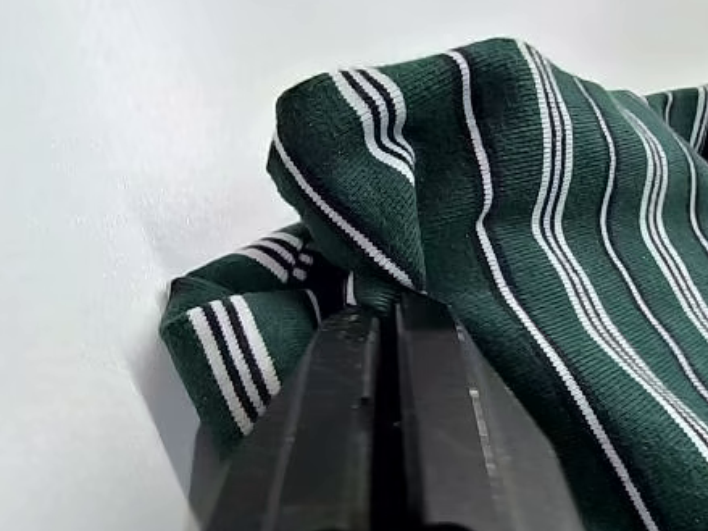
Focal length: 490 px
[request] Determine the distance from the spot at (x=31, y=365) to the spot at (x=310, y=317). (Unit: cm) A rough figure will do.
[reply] 6 centimetres
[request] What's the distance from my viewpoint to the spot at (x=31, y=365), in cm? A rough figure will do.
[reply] 10 centimetres
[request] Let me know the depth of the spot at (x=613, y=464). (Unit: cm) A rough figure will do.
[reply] 8 centimetres
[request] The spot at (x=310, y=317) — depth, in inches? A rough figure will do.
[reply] 4 inches
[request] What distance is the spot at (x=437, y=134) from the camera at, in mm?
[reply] 105 millimetres
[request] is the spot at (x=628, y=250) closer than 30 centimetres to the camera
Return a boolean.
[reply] true
